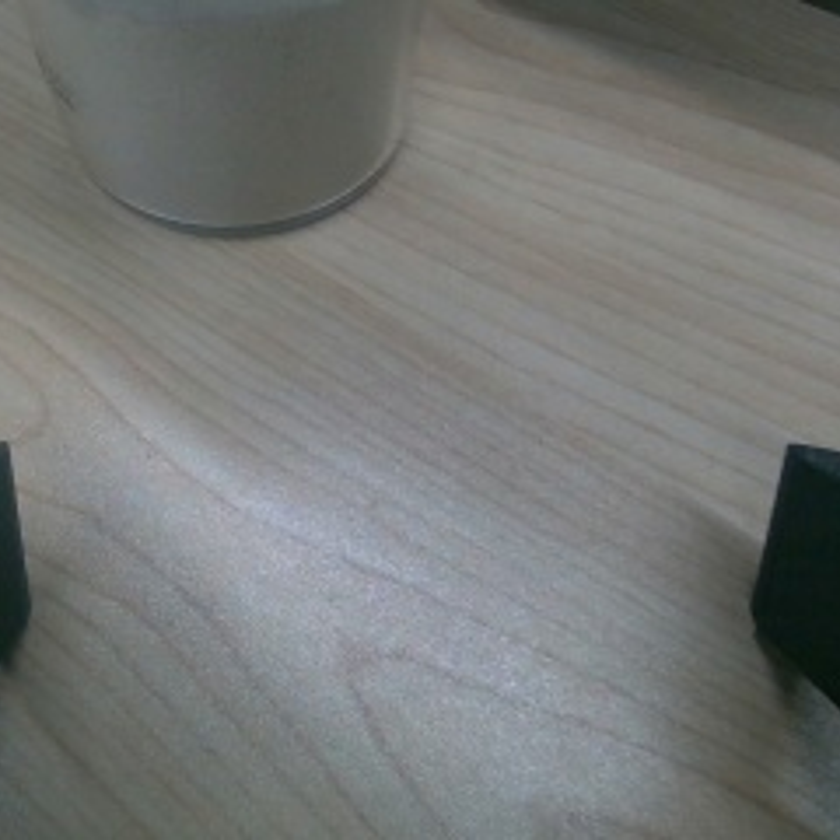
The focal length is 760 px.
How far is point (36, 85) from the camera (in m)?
0.122
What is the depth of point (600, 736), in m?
0.075
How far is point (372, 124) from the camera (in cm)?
10.0
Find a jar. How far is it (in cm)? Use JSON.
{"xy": [229, 106], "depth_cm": 8.8}
